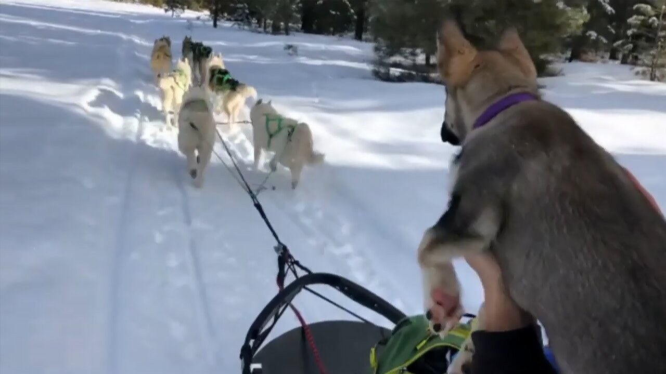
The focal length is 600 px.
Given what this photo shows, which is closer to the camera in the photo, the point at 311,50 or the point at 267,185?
the point at 267,185

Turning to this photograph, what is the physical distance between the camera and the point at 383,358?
219 cm

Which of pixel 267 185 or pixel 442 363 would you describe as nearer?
pixel 442 363

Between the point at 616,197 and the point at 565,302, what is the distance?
255 millimetres

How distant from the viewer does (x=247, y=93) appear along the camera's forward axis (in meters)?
7.16

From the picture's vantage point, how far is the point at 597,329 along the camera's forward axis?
47.4 inches

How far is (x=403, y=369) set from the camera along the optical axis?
6.52 feet

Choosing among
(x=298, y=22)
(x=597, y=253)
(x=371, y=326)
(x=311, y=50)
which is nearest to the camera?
(x=597, y=253)

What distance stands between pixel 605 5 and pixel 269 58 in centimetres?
877

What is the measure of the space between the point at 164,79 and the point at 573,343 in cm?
669

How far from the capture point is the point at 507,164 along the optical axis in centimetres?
143

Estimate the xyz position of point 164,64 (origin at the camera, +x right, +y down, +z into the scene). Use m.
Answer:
(-2.62, -1.91, 9.27)

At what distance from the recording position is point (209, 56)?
8.75 meters

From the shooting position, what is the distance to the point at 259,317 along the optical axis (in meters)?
2.47

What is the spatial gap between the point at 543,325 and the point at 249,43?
17684 mm

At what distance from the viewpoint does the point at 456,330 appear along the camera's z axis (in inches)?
79.8

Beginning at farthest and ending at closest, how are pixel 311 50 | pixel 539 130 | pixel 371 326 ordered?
1. pixel 311 50
2. pixel 371 326
3. pixel 539 130

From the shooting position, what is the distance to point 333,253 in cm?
422

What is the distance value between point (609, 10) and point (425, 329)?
625 inches

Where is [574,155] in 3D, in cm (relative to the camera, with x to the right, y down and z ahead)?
(55, -7, 136)

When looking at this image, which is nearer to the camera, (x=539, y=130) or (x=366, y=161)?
(x=539, y=130)

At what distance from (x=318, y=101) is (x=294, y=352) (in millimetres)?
7245

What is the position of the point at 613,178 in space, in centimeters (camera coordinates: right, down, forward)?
(62, -2, 132)
